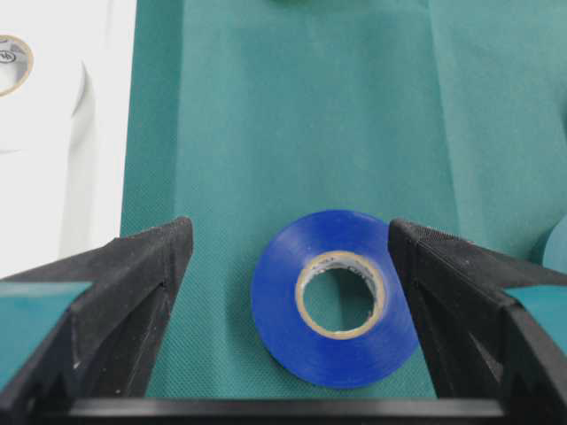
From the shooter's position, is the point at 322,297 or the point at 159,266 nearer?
the point at 159,266

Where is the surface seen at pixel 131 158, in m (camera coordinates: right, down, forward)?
(-0.071, -0.025, 0.280)

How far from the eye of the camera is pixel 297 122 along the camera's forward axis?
28.5 cm

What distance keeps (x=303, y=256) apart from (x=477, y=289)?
0.459ft

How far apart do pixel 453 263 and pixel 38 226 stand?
21.1 cm

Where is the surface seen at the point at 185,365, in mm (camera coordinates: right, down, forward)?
(-38, 68, 244)

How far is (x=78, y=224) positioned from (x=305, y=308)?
0.116m

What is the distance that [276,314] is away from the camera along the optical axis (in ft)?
0.760

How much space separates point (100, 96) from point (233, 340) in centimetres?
14.3

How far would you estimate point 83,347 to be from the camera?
97 mm

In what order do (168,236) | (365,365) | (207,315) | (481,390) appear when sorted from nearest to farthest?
1. (481,390)
2. (168,236)
3. (365,365)
4. (207,315)

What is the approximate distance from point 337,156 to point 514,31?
12.1 cm

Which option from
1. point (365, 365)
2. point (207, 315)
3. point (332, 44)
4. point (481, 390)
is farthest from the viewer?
point (332, 44)

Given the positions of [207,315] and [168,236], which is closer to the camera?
[168,236]

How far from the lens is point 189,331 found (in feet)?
0.816

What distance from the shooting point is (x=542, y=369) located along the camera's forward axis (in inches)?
3.37

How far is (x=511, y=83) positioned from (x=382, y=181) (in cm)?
8.8

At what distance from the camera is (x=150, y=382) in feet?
0.791

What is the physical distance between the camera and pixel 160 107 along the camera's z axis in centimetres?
29.0

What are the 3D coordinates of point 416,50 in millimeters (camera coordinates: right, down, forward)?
(75, -84, 298)

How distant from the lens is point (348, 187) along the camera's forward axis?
0.271 metres

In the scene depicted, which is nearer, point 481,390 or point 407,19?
point 481,390

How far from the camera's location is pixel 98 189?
272mm
